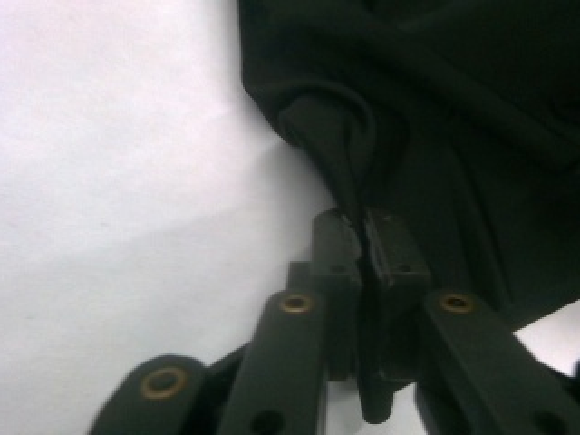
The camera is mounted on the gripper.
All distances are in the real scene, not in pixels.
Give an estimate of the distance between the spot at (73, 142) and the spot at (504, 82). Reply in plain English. ~0.155 m
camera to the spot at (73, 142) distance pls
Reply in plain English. Its depth is about 0.110 m.
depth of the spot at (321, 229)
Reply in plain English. 0.093 m, roughly.
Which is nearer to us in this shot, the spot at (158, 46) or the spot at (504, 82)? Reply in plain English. The spot at (158, 46) is nearer.
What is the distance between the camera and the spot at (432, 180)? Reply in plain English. Somewhere near 0.128 m.
